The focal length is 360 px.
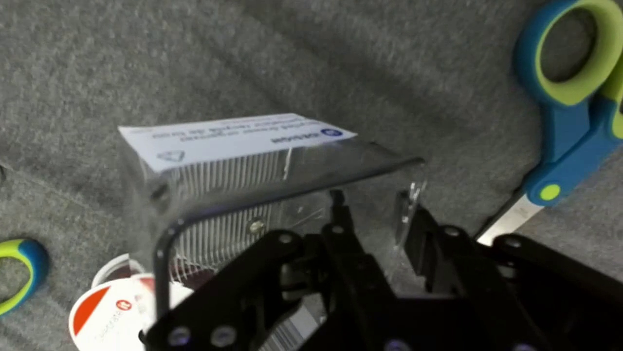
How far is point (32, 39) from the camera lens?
156 millimetres

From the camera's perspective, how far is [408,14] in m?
0.15

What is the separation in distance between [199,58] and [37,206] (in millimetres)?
130

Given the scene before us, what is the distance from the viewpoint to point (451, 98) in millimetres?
172

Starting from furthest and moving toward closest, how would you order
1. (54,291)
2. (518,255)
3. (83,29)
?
(54,291)
(83,29)
(518,255)

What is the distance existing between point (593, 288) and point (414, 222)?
6.4cm

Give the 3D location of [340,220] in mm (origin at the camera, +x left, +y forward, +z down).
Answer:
(-11, 137, 16)

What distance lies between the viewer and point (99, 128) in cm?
17.6

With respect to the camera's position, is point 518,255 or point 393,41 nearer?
point 518,255

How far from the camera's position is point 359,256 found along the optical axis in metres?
0.10

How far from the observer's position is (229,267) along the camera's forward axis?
10.4 centimetres

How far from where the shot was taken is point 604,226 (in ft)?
0.70

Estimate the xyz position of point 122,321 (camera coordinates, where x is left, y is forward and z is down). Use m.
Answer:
(0.114, 0.215, 0.086)

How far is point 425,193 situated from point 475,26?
0.09 metres

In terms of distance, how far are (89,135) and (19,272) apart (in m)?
0.12

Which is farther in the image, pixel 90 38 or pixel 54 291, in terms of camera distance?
pixel 54 291

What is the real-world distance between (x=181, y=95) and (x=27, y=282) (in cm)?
16.8

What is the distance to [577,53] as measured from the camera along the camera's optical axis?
163mm

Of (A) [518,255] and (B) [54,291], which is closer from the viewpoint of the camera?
(A) [518,255]

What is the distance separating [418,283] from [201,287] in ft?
0.57

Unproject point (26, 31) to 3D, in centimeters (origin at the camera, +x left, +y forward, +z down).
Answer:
(12.4, 15.5, -6.3)

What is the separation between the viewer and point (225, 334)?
83 mm

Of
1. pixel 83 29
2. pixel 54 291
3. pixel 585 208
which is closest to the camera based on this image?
pixel 83 29
